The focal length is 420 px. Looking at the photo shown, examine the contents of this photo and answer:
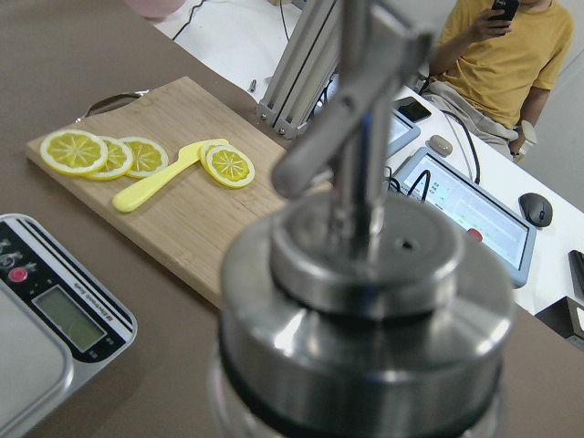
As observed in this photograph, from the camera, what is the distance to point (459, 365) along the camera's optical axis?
13.2 cm

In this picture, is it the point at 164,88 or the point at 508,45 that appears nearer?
the point at 164,88

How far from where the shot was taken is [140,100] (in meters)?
0.496

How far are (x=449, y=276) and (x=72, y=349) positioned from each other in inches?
10.49

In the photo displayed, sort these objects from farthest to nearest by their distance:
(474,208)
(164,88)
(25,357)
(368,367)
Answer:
(474,208), (164,88), (25,357), (368,367)

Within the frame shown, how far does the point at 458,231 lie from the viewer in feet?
0.504

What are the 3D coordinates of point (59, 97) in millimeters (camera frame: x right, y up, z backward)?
(-261, 135, -470)

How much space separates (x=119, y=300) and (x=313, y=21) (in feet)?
1.196

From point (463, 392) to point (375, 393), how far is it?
0.031 m

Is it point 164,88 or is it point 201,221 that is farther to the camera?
point 164,88

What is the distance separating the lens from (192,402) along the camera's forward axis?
324 millimetres

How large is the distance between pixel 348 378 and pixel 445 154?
92.9 centimetres

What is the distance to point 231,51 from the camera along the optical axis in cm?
90.3

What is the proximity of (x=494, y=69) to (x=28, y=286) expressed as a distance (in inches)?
68.68

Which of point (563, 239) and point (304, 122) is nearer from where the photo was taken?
point (304, 122)

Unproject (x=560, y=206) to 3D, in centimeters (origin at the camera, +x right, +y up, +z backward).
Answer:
(67.6, 2.8, -106.3)

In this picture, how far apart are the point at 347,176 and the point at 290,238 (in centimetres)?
3.1

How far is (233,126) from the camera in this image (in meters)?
0.536

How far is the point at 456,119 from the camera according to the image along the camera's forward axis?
1167 mm

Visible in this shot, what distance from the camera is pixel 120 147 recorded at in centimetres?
42.5

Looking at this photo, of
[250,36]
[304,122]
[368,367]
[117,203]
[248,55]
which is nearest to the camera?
[368,367]

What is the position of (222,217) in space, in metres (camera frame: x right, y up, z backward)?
(-0.073, 0.000, -0.434)

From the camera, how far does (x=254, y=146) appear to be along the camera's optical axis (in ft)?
1.728
